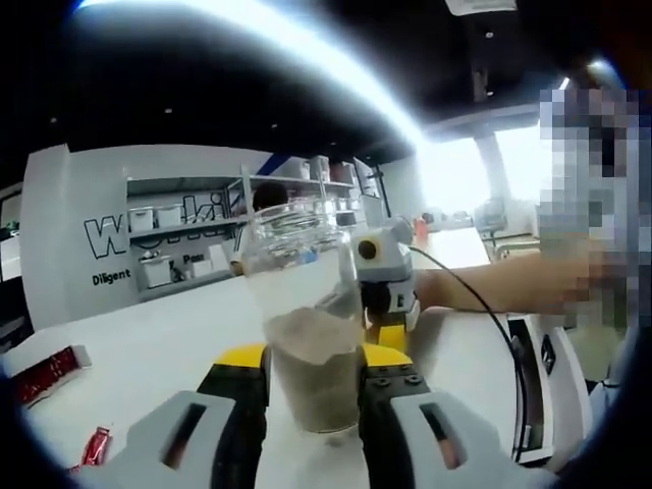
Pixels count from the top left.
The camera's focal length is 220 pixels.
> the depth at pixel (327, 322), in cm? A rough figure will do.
approx. 10 cm
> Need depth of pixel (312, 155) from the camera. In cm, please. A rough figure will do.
approx. 419 cm
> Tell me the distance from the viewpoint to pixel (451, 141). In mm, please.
approx. 4032 mm
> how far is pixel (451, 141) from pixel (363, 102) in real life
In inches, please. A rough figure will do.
approx. 110 in
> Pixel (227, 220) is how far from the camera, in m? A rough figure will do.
approx. 2.21 m
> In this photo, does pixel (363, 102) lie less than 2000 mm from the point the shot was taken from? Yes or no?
no
